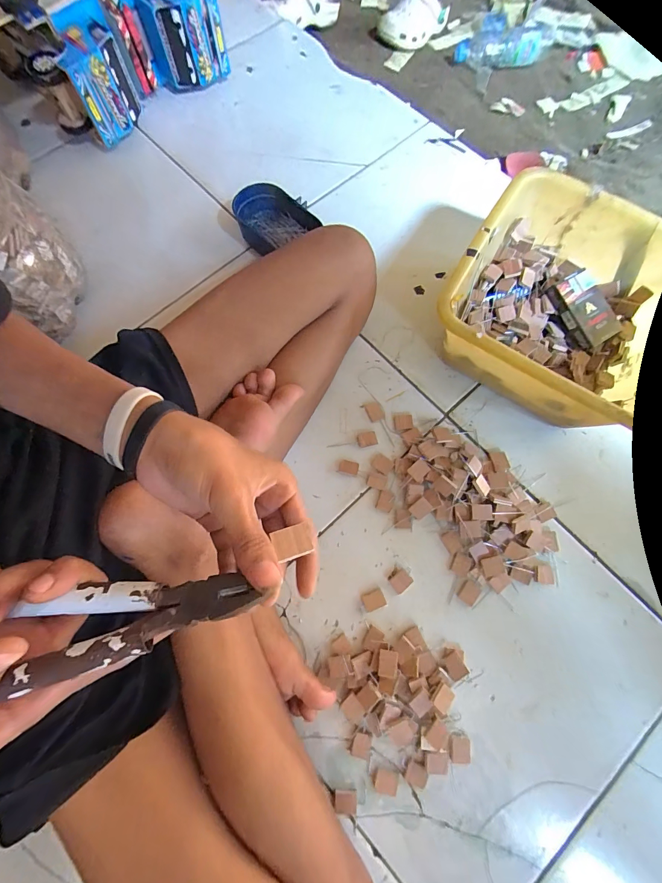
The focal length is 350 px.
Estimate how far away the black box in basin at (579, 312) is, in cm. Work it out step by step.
Edge pixels: (564, 278), (603, 346)
Actual size ~ 10.3 cm
Apparent size = sqrt((603 - 564)**2 + (346 - 278)**2) = 78 px
Depth = focal length * actual size / apparent size = 350 * 10.3 / 78 = 46.2 cm
